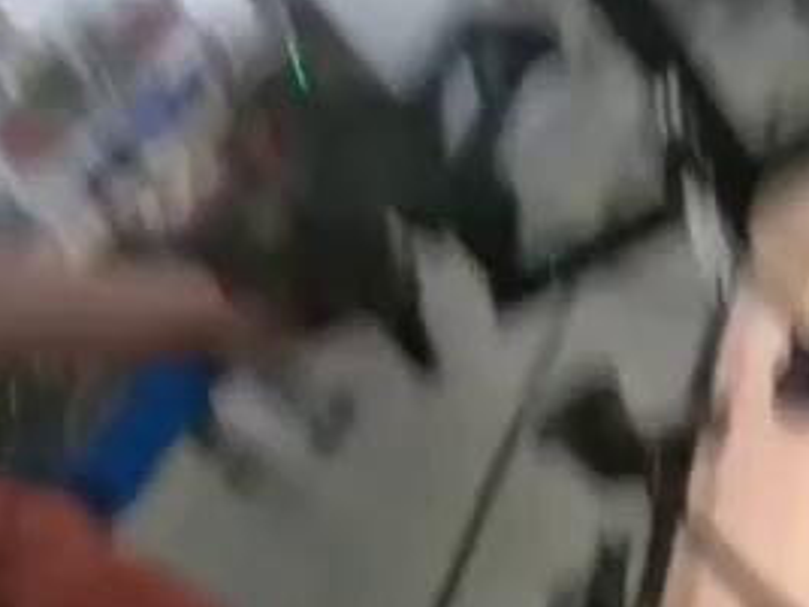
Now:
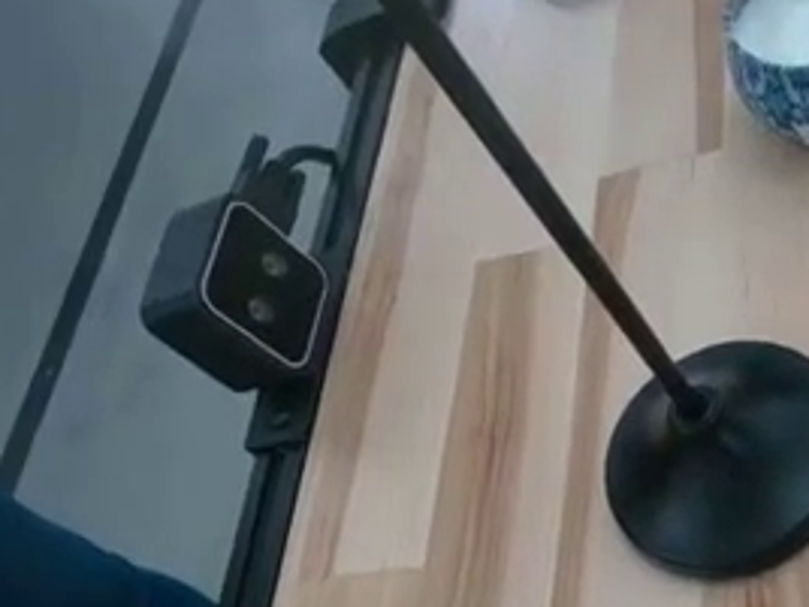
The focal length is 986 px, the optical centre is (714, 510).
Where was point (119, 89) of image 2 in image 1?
[482, 443]
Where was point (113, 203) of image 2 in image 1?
[472, 533]
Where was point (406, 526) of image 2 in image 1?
out of view
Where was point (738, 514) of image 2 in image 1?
out of view
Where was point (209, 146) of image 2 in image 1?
[546, 484]
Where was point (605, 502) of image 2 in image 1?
out of view
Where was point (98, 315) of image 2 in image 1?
out of view
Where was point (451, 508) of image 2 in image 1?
out of view
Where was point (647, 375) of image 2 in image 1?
out of view
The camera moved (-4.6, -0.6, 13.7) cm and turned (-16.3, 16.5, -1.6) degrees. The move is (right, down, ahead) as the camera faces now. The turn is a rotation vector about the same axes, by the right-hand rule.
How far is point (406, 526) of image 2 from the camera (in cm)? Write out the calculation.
Same point in image 1: out of view, so can't triangulate
Depth by eye: about 30.0 cm
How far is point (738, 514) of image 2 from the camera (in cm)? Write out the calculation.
Same point in image 1: out of view, so can't triangulate
Depth by eye: about 25.0 cm
